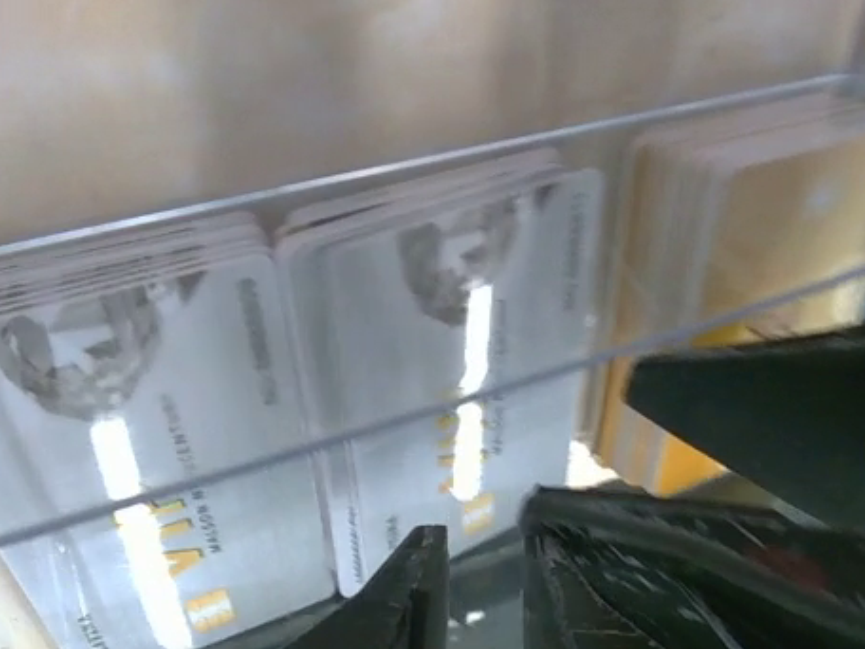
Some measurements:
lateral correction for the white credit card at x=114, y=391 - Left.
